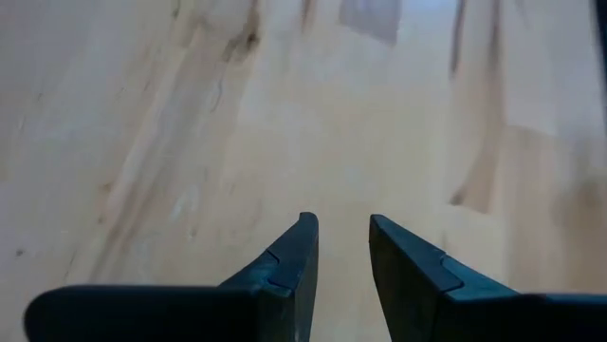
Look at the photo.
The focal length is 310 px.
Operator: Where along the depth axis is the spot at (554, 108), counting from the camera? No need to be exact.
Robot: Its depth is about 235 mm.
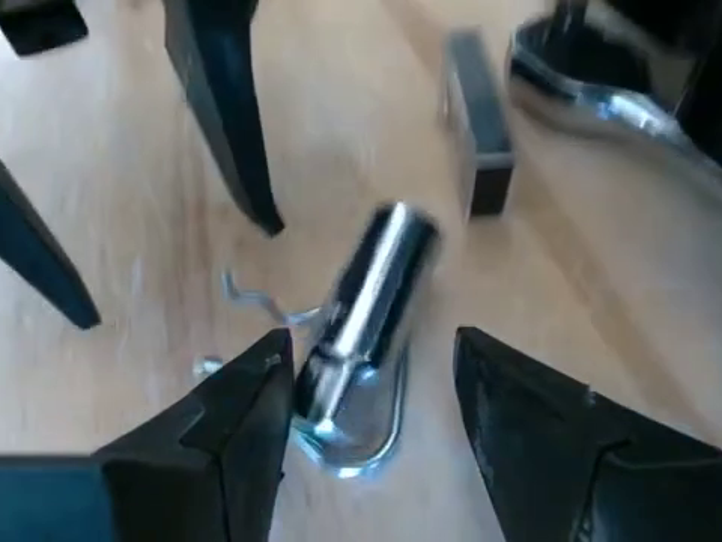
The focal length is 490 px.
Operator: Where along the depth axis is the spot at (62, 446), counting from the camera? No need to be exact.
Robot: Its depth is about 119 mm.
